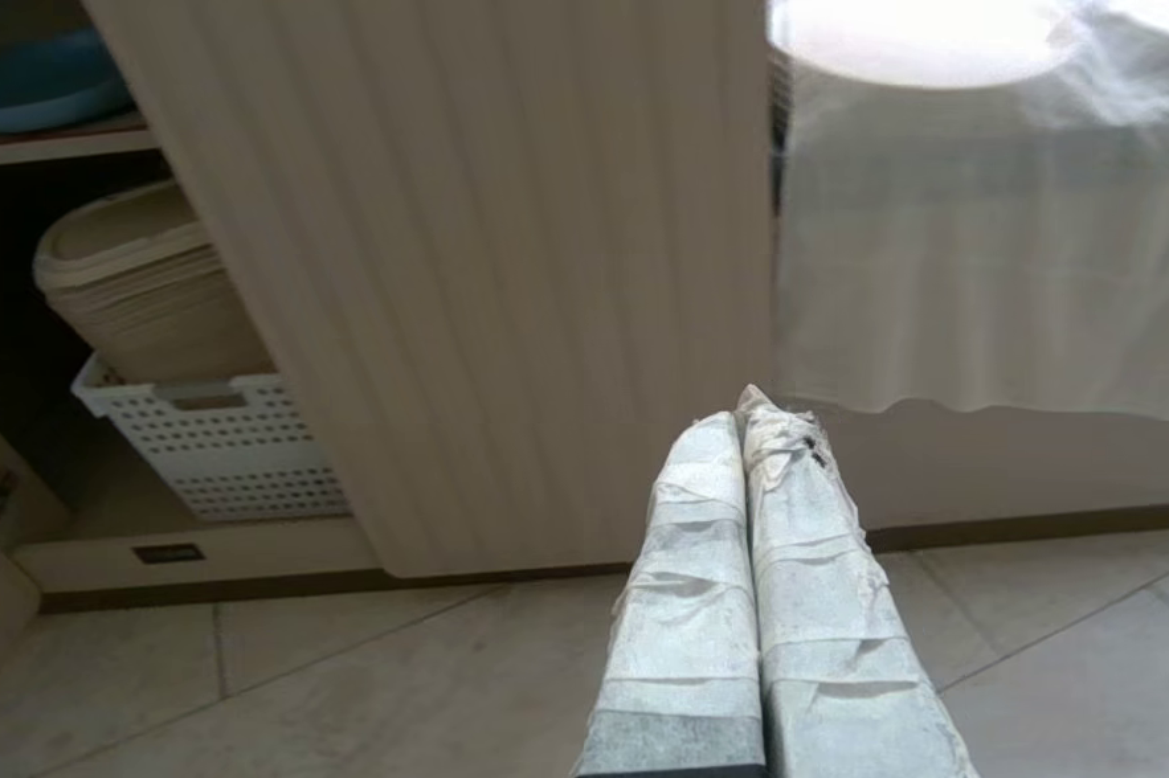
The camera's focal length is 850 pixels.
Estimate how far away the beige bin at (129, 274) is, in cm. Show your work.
True size ≈ 17.9 cm
Endpoints: (92, 202), (183, 380)
Size in the image = √((183 − 92)² + (380 − 202)²) = 200 px
Distance = focal length × true size / size in the image = 850 × 17.9 / 200 = 76.1 cm
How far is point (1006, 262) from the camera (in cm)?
64.6
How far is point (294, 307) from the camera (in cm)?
65.1
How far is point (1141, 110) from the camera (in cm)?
59.2
